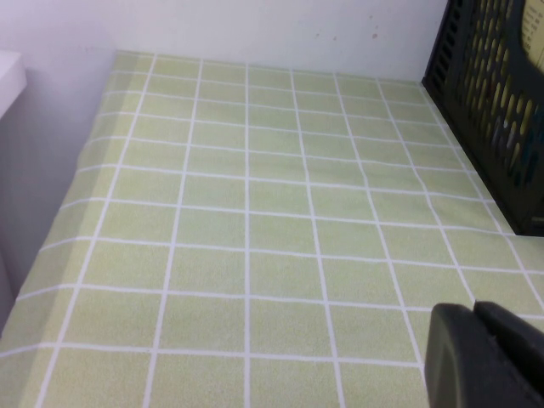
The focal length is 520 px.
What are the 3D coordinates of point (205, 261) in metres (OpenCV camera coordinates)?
(-0.044, 0.033, 0.328)

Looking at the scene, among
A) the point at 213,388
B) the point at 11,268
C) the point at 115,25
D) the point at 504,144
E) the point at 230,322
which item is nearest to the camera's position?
the point at 213,388

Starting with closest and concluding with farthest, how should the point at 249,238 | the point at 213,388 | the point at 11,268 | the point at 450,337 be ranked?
the point at 450,337 < the point at 213,388 < the point at 249,238 < the point at 11,268

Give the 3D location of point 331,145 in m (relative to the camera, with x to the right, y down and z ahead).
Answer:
(0.052, -0.057, 0.462)

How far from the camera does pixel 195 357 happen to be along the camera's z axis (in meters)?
0.272

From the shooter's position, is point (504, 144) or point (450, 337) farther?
point (504, 144)

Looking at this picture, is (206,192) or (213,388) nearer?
(213,388)

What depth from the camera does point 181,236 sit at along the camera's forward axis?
13.47 inches

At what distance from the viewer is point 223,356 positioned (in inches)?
10.82

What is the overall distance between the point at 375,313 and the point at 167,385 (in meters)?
0.129

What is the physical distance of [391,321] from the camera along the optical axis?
12.21 inches

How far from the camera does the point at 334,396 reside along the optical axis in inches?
10.46

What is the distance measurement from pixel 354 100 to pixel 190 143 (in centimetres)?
19.6

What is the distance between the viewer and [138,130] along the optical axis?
0.439m

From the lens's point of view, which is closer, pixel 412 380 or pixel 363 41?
pixel 412 380

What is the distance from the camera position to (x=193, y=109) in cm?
48.0

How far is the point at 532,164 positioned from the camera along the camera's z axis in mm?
386

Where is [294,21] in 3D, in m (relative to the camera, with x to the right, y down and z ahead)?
(0.022, -0.200, 0.552)

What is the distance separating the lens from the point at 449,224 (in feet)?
1.290

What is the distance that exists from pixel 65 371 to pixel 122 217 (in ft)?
0.393

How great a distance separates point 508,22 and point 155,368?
38.3cm

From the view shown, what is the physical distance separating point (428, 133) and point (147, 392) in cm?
36.6

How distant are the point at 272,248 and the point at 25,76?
0.382 metres
